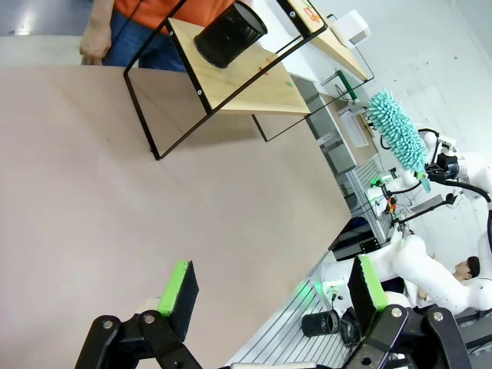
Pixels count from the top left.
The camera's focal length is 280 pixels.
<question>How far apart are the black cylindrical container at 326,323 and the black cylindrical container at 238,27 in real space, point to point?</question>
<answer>Around 83.4cm</answer>
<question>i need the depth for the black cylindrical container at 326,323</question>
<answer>Around 78.9cm</answer>
